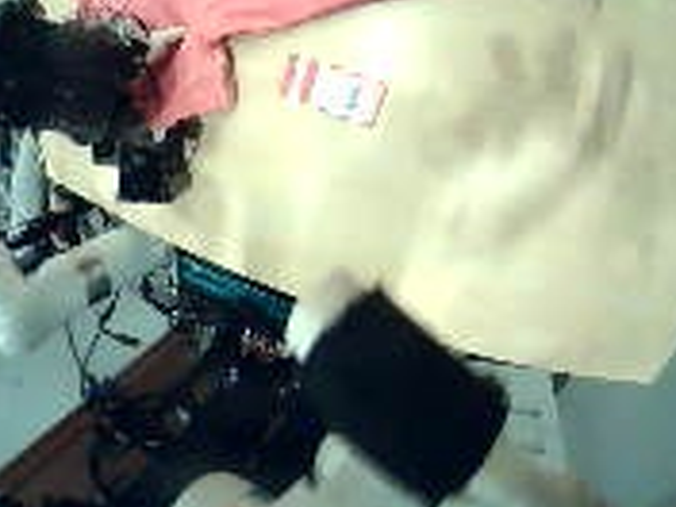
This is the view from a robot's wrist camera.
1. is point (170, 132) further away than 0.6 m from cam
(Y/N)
N
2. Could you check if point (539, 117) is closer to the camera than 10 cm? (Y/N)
N
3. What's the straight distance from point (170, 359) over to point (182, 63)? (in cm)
roughly 141.8 cm
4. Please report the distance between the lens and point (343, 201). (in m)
Roughly 0.270 m.
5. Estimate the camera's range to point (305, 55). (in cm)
Roughly 21.4 cm.
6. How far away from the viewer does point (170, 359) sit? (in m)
Roughly 1.268 m from the viewpoint.
